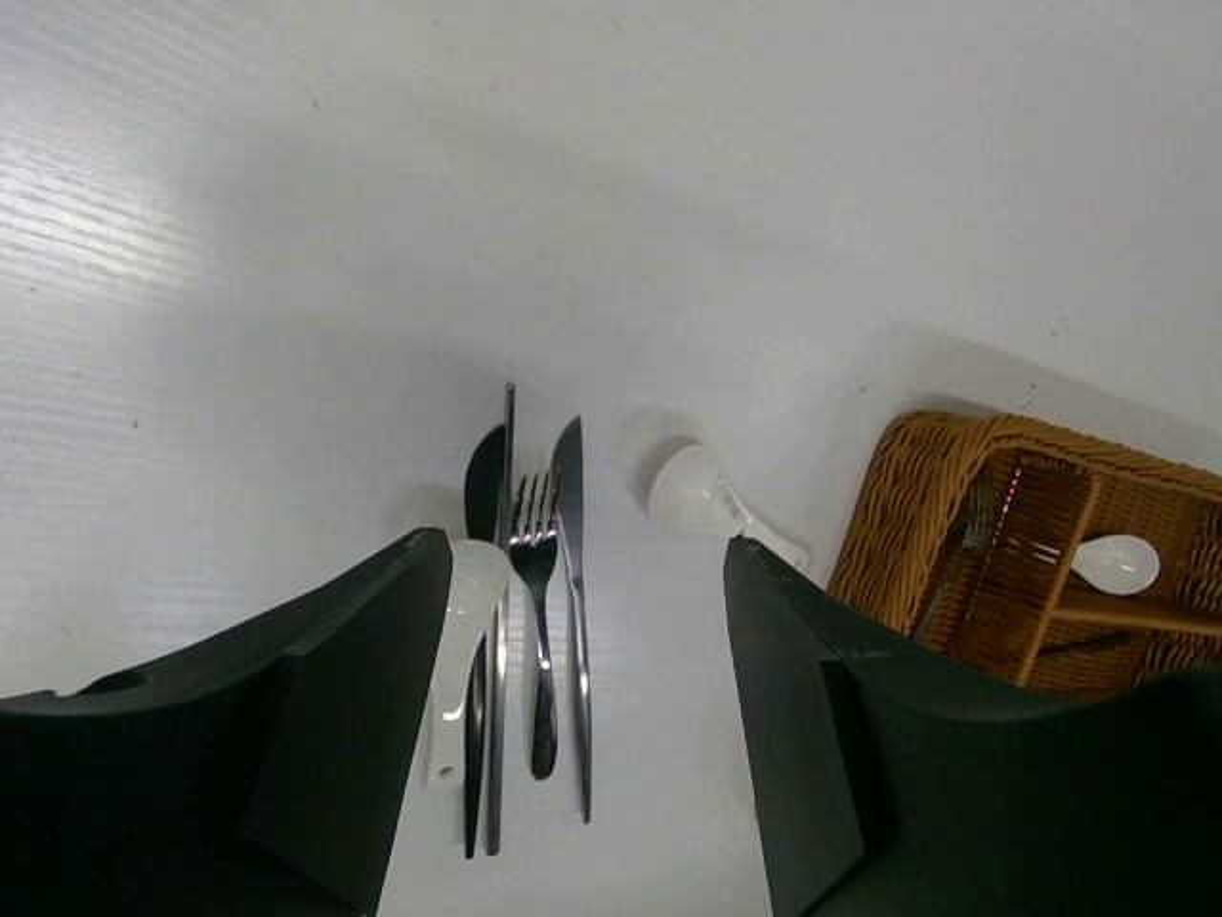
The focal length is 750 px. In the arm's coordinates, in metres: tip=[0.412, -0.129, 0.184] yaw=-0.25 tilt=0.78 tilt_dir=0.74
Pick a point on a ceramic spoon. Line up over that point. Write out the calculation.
Ceramic spoon: pixel (482, 564)
Where the gripper would land: (395, 411)
Error right in the image ≈ 0.026 m
Error up in the image ≈ -0.061 m
Image right, in the arm's axes = (cos(yaw), sin(yaw)) = (cos(-0.25), sin(-0.25)) = (0.969, -0.247)
Image up, in the arm's axes = (-sin(yaw), cos(yaw)) = (0.247, 0.969)
Move = error right × image right + error up × image up = 0.026 × (0.969, -0.247) + (-0.061) × (0.247, 0.969) = (0.010, -0.066) m
New position = tip + move = (0.412, -0.129) + (0.010, -0.066) = (0.422, -0.195) m
Length of the move = √(0.010² + (-0.066)²) = 0.067 m
Lined up before moving (within 0.02 m)? 0.067 ≥ 0.02, so no
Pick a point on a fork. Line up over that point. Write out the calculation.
Fork: pixel (531, 543)
Where the gripper would land: (395, 411)
Error right in the image ≈ 0.057 m
Error up in the image ≈ -0.065 m
Image right, in the arm's axes = (cos(yaw), sin(yaw)) = (cos(-0.25), sin(-0.25)) = (0.969, -0.247)
Image up, in the arm's axes = (-sin(yaw), cos(yaw)) = (0.247, 0.969)
Move = error right × image right + error up × image up = 0.057 × (0.969, -0.247) + (-0.065) × (0.247, 0.969) = (0.039, -0.077) m
New position = tip + move = (0.412, -0.129) + (0.039, -0.077) = (0.451, -0.206) m
Length of the move = √(0.039² + (-0.077)²) = 0.086 m
Lined up before moving (within 0.02 m)? 0.086 ≥ 0.02, so no
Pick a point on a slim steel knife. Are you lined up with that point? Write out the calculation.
Slim steel knife: pixel (566, 459)
Where the gripper would land: (395, 411)
Error right in the image ≈ 0.073 m
Error up in the image ≈ -0.028 m
Image right, in the arm's axes = (cos(yaw), sin(yaw)) = (cos(-0.25), sin(-0.25)) = (0.969, -0.247)
Image up, in the arm's axes = (-sin(yaw), cos(yaw)) = (0.247, 0.969)
Move = error right × image right + error up × image up = 0.073 × (0.969, -0.247) + (-0.028) × (0.247, 0.969) = (0.064, -0.045) m
New position = tip + move = (0.412, -0.129) + (0.064, -0.045) = (0.476, -0.174) m
Length of the move = √(0.064² + (-0.045)²) = 0.078 m
Lined up (within 0.02 m)? 0.078 ≥ 0.02, so no
